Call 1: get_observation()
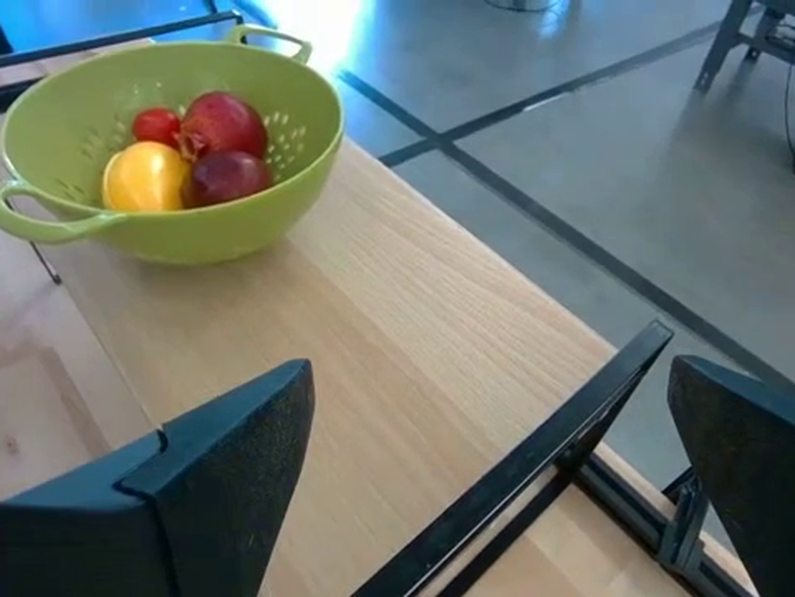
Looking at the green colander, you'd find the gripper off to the right in this shot.
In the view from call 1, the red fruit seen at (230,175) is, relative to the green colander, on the right.
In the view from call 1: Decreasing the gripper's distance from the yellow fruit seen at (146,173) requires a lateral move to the left.
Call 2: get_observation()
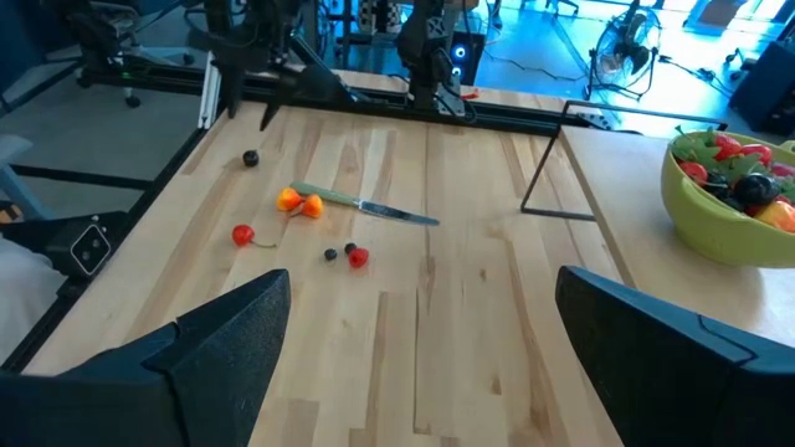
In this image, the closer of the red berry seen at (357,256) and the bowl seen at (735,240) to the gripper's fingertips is the bowl.
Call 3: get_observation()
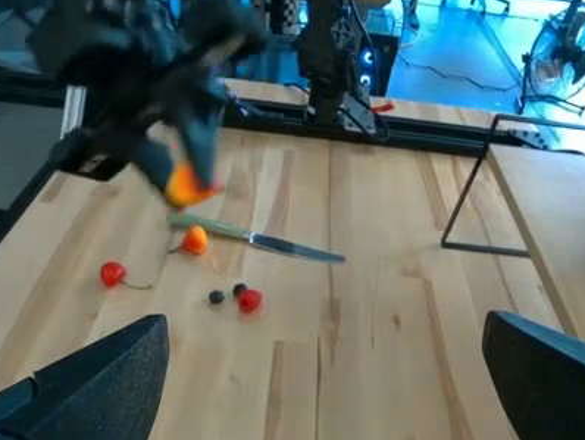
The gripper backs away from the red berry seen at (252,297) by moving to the right.
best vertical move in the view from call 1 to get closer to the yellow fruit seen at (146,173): up
